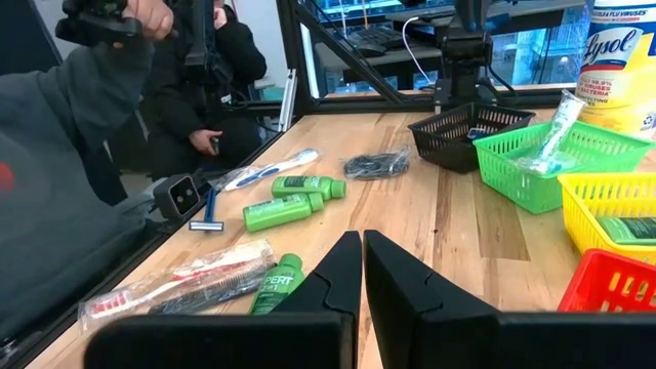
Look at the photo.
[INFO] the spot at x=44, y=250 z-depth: 49 centimetres
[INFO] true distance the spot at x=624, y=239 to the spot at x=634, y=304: 8 centimetres
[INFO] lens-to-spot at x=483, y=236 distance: 35 centimetres
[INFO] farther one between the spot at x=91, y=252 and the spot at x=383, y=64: The spot at x=383, y=64
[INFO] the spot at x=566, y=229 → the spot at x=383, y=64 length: 81 centimetres
